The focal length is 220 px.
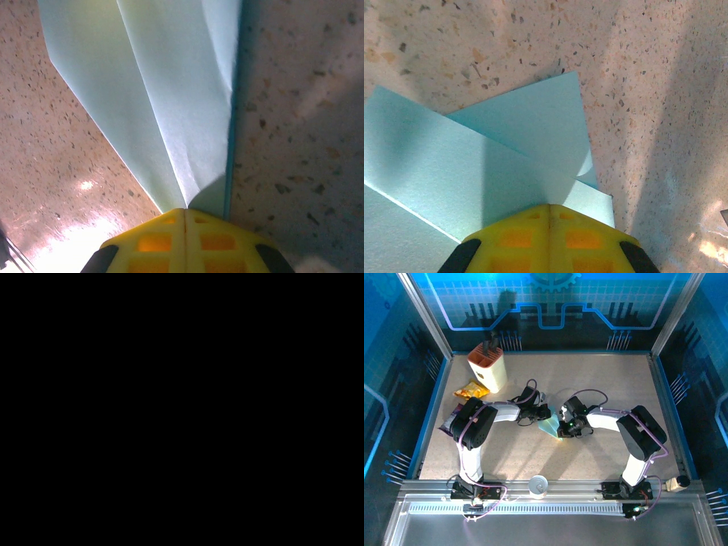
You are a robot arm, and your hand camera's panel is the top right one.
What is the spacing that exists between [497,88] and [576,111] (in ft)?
0.127

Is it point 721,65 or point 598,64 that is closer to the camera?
point 598,64

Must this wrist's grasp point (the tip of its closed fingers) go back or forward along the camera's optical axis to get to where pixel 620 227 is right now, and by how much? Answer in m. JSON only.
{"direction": "forward", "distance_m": 0.041}

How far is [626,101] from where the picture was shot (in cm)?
12.3

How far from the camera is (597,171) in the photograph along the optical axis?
0.114 metres

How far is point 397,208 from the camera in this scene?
6.0 cm

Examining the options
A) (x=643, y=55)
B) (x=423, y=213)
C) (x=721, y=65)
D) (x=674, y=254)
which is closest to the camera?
(x=423, y=213)

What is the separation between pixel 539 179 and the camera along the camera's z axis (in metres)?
0.089

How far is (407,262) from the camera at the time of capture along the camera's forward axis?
6.3cm

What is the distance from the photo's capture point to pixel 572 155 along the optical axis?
3.93 inches

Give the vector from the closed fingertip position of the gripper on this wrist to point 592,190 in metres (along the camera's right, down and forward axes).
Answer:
(0.022, -0.007, 0.018)

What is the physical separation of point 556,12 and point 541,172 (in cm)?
6.4

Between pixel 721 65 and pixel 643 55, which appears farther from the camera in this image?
pixel 721 65

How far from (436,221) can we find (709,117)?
245 mm

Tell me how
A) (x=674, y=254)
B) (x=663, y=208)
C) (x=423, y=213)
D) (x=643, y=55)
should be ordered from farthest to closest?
(x=674, y=254)
(x=663, y=208)
(x=643, y=55)
(x=423, y=213)

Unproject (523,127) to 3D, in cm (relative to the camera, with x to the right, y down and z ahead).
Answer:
(-0.8, -0.3, 8.2)

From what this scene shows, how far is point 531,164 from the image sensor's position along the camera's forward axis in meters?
0.086

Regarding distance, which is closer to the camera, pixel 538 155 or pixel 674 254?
pixel 538 155

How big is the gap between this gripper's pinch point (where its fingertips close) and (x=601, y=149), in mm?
44

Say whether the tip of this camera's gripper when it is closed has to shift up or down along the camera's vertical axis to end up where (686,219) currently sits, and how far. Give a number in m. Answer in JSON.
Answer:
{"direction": "down", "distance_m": 0.044}

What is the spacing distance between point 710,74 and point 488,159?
22.2 centimetres

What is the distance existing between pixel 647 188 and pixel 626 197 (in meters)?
0.026

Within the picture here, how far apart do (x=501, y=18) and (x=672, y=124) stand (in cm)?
14.3

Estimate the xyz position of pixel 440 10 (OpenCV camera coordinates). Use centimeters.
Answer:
(-3.0, -3.6, 6.2)

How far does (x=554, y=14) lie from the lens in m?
0.086

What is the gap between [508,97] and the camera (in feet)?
0.256

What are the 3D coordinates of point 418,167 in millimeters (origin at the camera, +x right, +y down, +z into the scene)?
(-36, 9, 62)
